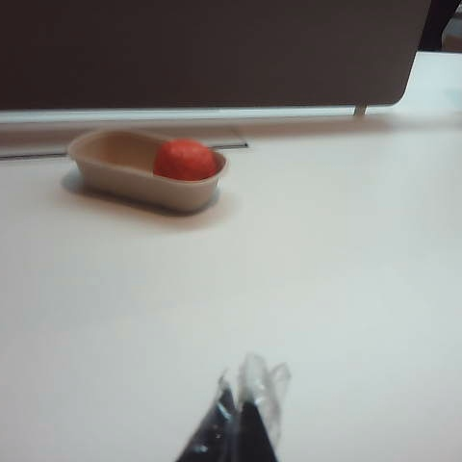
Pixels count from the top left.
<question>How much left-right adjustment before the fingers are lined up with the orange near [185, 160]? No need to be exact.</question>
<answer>left 4in</answer>
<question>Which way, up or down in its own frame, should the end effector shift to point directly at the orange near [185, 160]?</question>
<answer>down</answer>
